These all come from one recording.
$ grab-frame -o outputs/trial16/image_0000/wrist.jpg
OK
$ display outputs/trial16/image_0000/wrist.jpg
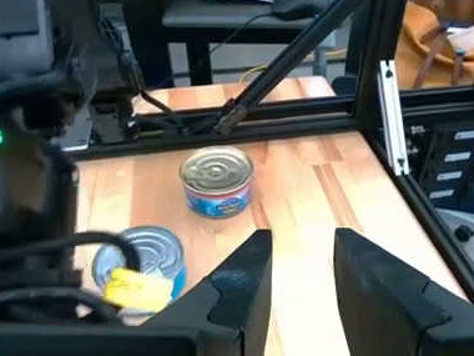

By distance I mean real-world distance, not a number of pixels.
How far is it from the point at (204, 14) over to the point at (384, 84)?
41.5 cm

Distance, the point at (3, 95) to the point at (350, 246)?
16.8 cm

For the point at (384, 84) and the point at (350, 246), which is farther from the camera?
The point at (384, 84)

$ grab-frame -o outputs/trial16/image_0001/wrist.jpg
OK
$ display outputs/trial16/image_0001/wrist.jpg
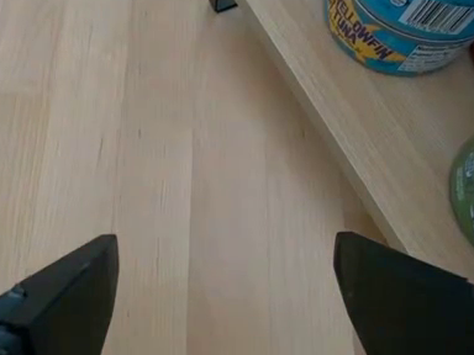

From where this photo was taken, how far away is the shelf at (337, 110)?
22.8 cm

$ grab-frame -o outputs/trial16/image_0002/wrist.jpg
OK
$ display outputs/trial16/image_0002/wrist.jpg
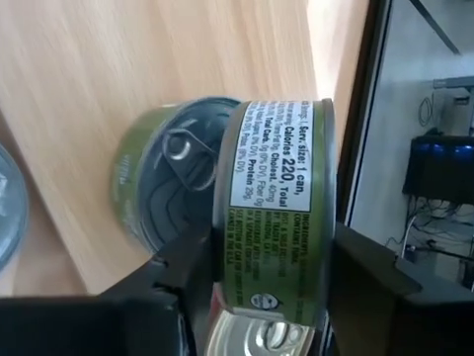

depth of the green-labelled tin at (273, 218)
8.9 cm

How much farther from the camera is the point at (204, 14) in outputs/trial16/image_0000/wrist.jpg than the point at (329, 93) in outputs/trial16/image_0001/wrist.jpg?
55.2 cm

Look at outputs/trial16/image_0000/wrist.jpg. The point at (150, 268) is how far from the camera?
38.3 cm

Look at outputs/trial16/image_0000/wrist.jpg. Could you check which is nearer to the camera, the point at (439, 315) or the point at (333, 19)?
The point at (439, 315)

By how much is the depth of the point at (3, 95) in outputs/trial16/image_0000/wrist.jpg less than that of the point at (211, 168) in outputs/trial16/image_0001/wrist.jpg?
6.7 cm

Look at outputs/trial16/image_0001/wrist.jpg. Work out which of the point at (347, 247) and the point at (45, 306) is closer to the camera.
The point at (45, 306)

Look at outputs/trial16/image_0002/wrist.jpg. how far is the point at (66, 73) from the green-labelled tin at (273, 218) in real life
11.3 cm

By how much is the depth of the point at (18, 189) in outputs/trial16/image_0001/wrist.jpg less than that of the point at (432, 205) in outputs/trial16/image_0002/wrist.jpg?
226.5 cm

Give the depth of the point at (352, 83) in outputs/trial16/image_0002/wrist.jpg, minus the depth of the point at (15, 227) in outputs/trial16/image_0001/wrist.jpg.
12.7 cm

